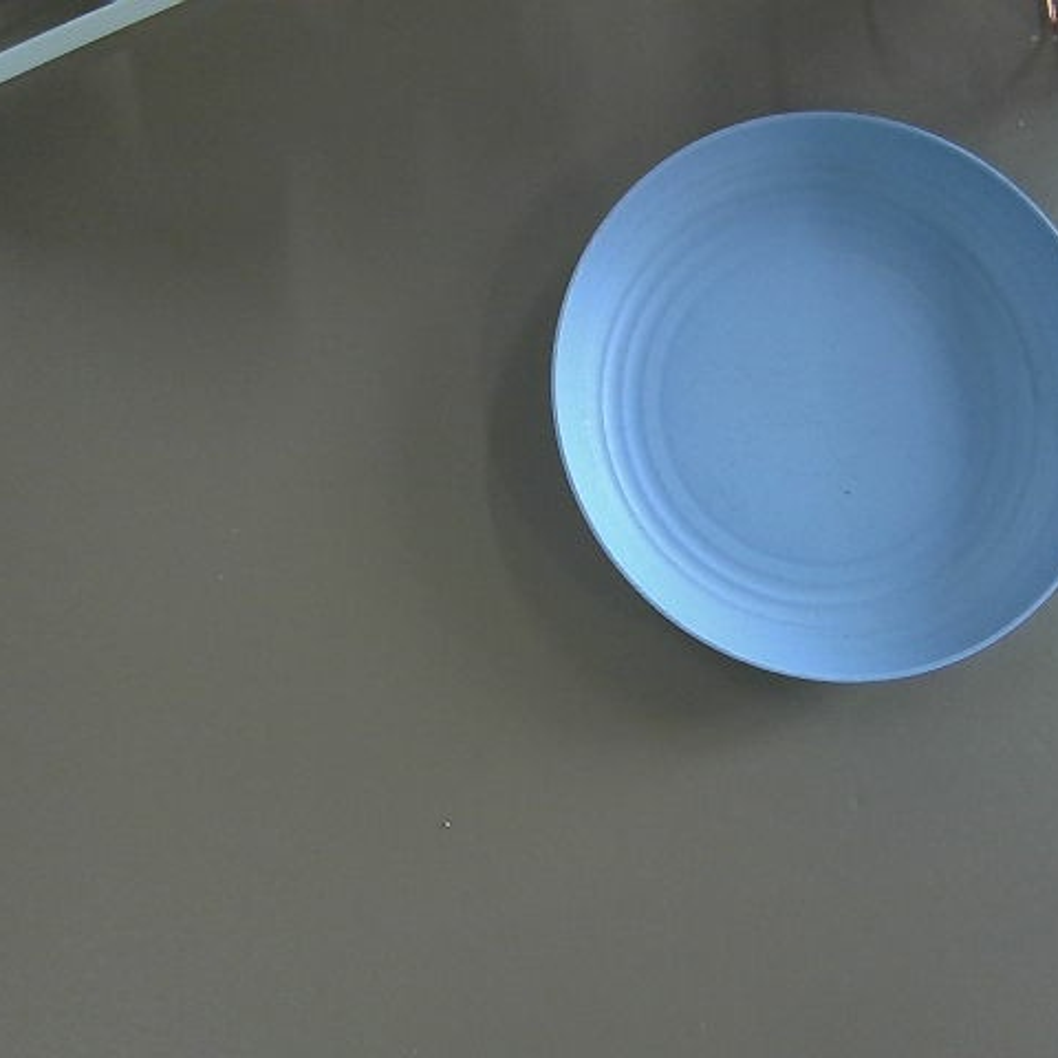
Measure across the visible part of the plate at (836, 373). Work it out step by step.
True size ≈ 22.4 cm
Opposite edges: (836, 113), (836, 679)
Size in the image = 679 - 113 = 566 px
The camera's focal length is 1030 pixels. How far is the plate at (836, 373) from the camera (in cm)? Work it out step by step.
Depth = focal length × true size / size in the image = 1030 × 22.4 / 566 = 40.8 cm
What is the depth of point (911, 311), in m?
0.428
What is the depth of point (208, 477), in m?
0.392
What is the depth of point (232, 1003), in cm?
37.3
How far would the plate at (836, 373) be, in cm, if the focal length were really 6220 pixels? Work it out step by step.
Depth = focal length × true size / size in the image = 6220 × 22.4 / 566 = 246.2 cm
